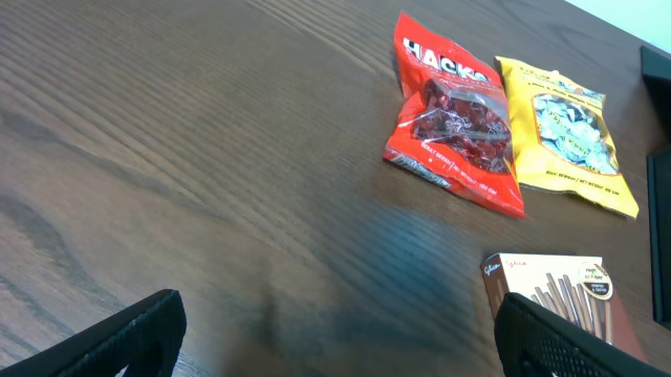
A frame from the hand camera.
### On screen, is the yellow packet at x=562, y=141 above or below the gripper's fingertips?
Above.

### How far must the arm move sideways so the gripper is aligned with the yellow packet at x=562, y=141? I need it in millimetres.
Right 178 millimeters.

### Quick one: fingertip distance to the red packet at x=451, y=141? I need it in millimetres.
166 millimeters.

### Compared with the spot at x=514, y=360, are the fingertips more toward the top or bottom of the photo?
Top.

